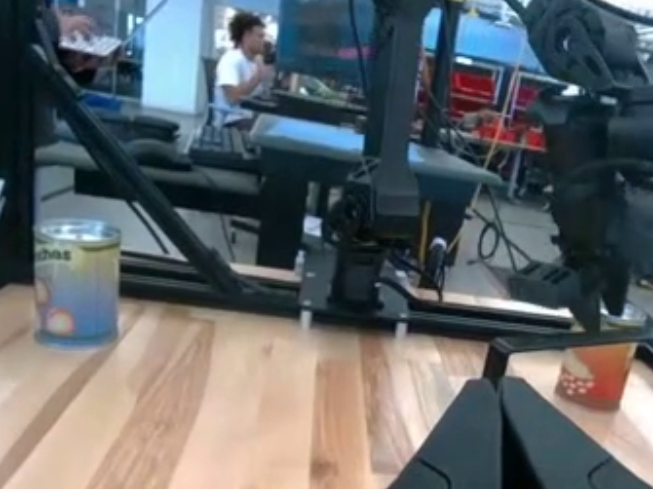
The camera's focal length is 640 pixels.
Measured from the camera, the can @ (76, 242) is 53.6 centimeters away.
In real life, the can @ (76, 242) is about 11.1 centimeters long.
